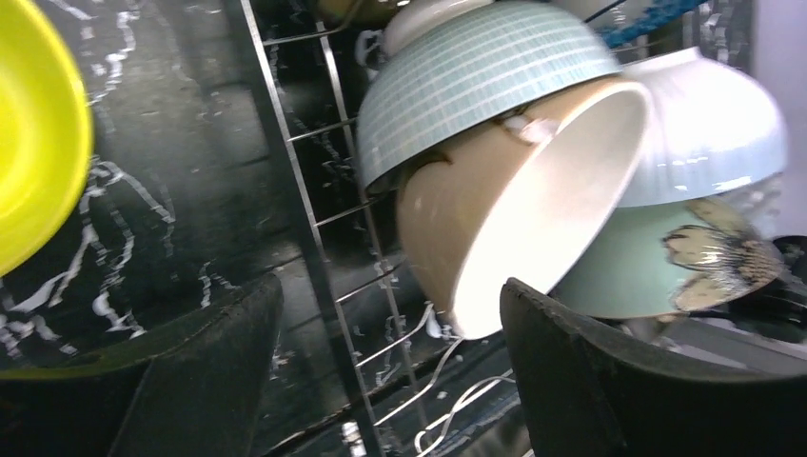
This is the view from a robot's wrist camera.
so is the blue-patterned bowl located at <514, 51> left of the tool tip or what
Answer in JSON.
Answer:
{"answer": false}
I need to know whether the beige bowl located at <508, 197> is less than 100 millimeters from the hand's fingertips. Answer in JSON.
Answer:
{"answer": true}
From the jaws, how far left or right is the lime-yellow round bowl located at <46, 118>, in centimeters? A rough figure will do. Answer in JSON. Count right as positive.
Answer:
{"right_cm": -12}
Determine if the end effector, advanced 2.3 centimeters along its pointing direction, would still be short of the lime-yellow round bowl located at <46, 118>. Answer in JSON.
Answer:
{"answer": true}
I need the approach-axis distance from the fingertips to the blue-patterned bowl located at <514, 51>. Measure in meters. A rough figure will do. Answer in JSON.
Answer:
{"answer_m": 0.04}
